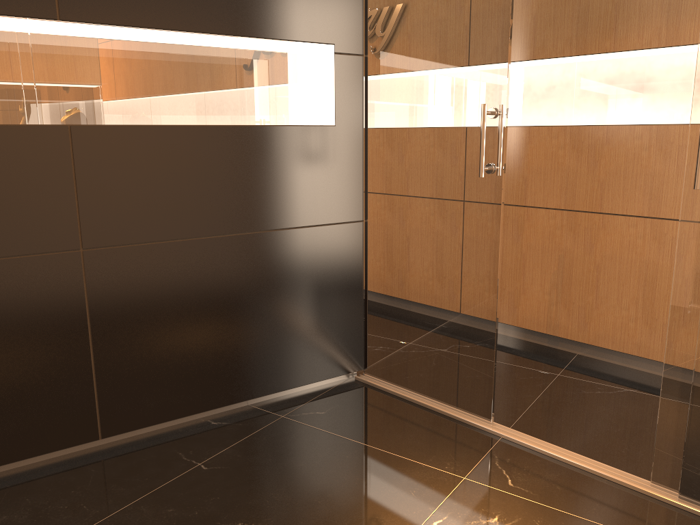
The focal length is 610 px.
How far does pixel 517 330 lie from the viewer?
4234mm

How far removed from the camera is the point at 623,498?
2.38 metres

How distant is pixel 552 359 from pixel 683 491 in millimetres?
1547

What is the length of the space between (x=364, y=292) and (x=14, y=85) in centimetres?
196

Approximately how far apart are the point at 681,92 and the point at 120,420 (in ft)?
10.8

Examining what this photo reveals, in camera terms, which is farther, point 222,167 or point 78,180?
point 222,167

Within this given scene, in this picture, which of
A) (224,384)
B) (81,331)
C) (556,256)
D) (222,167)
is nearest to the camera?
(81,331)

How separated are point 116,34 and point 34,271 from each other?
1036 millimetres

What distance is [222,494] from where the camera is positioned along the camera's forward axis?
2.42 metres

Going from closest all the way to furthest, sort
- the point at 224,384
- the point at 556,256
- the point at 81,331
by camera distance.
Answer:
the point at 81,331, the point at 224,384, the point at 556,256

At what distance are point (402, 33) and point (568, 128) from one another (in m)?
1.33

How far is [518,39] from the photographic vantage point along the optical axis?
384 centimetres

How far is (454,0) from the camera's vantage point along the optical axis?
274 cm

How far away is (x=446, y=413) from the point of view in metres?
3.09

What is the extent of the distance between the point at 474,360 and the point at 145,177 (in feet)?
5.77

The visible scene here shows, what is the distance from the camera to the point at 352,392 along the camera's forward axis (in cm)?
338

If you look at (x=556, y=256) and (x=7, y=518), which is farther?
(x=556, y=256)

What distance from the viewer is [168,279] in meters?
2.81

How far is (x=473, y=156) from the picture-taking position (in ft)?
9.17

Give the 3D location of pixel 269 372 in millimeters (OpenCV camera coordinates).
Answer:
(-424, 579, 3200)

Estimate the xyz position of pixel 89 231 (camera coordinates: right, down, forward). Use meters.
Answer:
(-1.11, -0.13, 2.58)

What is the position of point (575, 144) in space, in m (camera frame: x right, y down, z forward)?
(1.37, -0.72, 3.68)

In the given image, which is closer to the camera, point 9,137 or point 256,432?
point 9,137
